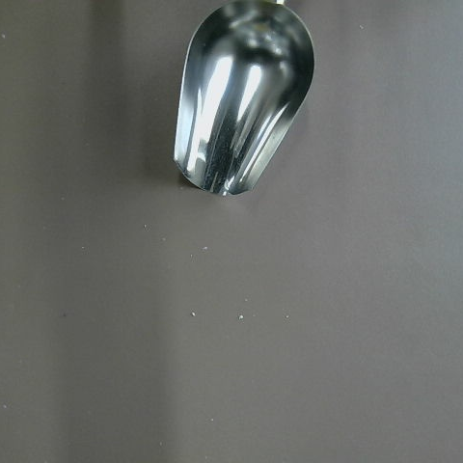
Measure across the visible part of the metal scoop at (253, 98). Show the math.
Physical span ≈ 9.1 cm
Opposite edges: (182, 84), (298, 107)
Span in the image = √((298 − 182)² + (107 − 84)²) = 118 px
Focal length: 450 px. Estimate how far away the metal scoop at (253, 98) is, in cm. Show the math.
Depth = focal length × physical span / span in the image = 450 × 9.1 / 118 = 34.7 cm
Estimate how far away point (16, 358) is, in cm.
36.7
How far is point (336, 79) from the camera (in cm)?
37.4
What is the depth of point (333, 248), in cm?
37.0
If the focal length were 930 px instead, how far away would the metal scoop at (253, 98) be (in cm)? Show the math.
Depth = focal length × physical span / span in the image = 930 × 9.1 / 118 = 71.7 cm
